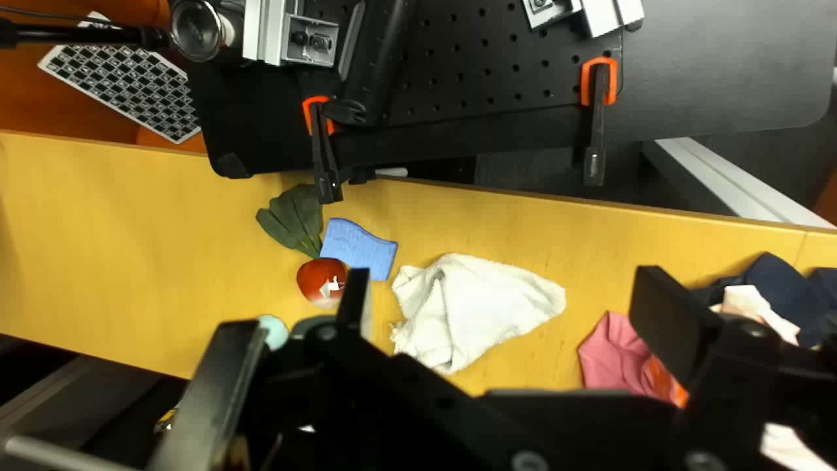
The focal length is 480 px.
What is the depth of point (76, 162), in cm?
84.3
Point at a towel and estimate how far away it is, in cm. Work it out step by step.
Location: (475, 301)
Endpoints: (460, 369), (487, 260)
Size in the image = sqrt((487 - 460)^2 + (369 - 260)^2) = 112 px
Actual size: about 16.0 cm
Depth = focal length * actual size / size in the image = 480 * 16.0 / 112 = 68.6 cm
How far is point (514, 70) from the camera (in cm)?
46.9
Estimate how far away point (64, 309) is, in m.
0.983
